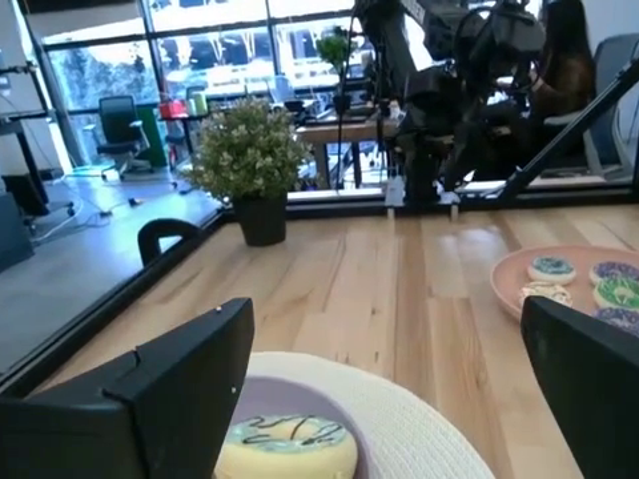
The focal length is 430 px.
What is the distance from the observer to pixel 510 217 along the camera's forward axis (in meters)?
0.672

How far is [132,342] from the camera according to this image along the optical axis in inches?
17.63

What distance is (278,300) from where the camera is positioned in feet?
1.640

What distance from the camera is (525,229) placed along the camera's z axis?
61.6cm

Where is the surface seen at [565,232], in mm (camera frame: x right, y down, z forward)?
(350, -10, 588)

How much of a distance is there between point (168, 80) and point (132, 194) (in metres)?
1.124

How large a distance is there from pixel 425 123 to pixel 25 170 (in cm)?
425.7

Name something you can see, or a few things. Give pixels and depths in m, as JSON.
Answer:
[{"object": "cream-green donut", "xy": [286, 446], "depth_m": 0.230}]

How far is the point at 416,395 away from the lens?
32.5 cm

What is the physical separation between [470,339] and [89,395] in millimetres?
368

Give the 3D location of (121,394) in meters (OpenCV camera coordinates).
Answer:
(-0.028, 0.022, 0.062)

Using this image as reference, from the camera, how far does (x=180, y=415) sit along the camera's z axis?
0.074 metres

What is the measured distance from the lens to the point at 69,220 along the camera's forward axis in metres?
3.798

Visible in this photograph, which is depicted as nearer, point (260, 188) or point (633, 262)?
point (633, 262)

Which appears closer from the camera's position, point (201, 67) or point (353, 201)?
point (353, 201)

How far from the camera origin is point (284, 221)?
0.674 meters

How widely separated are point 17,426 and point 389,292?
0.456 meters

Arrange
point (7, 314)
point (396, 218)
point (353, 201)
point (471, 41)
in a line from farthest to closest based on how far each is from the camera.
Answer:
point (7, 314) > point (353, 201) > point (396, 218) > point (471, 41)
